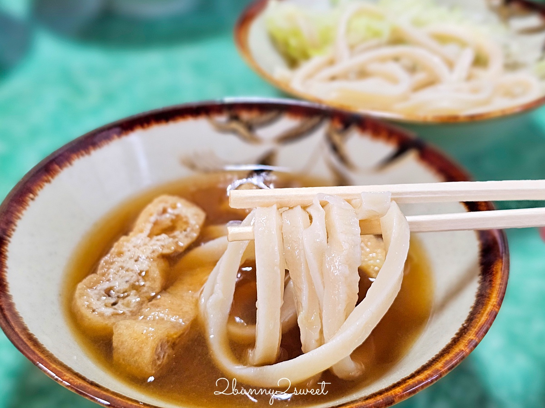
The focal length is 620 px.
Prompt: From the camera, how far is the fried tofu slice at (x=136, y=264)? I need it in cm. Format: JSON
Response: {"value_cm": 21.2}

Prompt: What's the fried tofu slice at (x=136, y=264)'s width? I need it in cm. Format: JSON
Response: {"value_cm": 2.2}

Prompt: How far is the thick white noodle at (x=336, y=343) from where the picture was taken? I need it in cm. Format: JSON
Response: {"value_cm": 16.9}

Prompt: How far is the thick white noodle at (x=336, y=343) to the fried tofu slice at (x=136, y=264)? I need it in cm. Format: JSON
Response: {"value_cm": 7.8}

